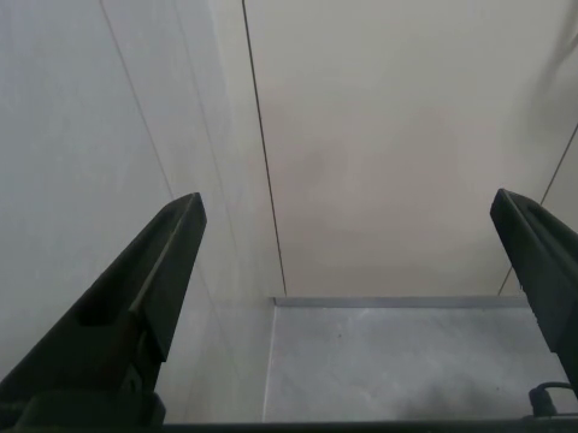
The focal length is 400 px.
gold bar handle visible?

No.

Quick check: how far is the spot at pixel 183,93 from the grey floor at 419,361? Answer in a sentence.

The distance is about 66.1 centimetres.

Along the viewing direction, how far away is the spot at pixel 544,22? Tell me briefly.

Close to 38.2 centimetres.

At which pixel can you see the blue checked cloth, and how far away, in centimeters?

I can't spot any blue checked cloth.

